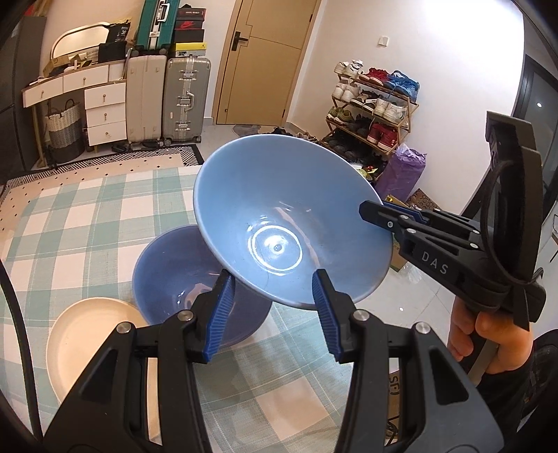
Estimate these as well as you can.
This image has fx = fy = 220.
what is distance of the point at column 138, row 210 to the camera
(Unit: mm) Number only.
506
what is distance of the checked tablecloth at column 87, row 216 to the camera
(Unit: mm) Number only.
429
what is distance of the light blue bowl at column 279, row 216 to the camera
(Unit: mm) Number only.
217
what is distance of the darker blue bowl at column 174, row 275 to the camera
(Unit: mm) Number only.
364
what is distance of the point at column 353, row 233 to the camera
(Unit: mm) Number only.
195
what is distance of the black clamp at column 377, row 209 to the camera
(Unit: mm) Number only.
161
